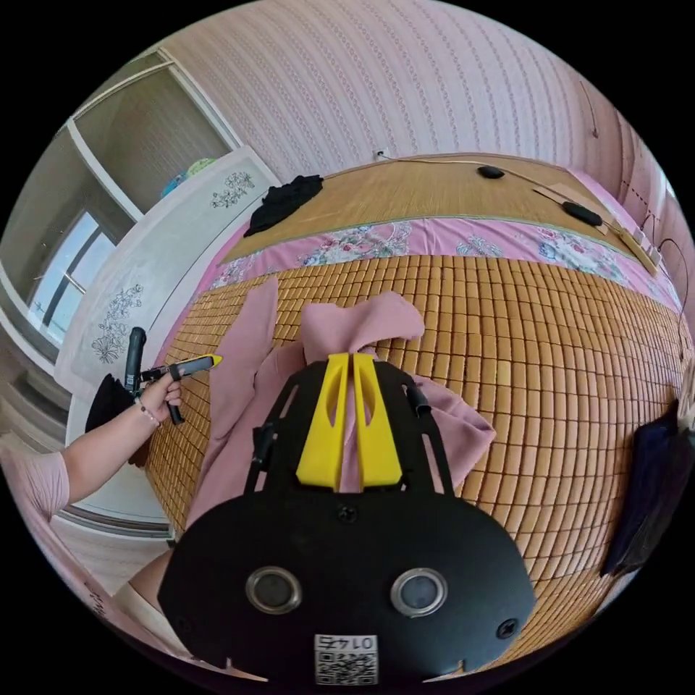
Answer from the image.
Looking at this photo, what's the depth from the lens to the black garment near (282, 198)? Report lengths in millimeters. approx. 1002 mm
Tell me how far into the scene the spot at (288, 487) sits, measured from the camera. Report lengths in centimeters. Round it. approx. 5 cm
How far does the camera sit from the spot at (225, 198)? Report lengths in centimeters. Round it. approx. 97 cm
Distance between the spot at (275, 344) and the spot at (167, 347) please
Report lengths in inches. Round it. approx. 33 in
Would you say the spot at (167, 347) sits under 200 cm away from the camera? yes
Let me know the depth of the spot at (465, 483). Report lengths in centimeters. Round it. approx. 22 cm
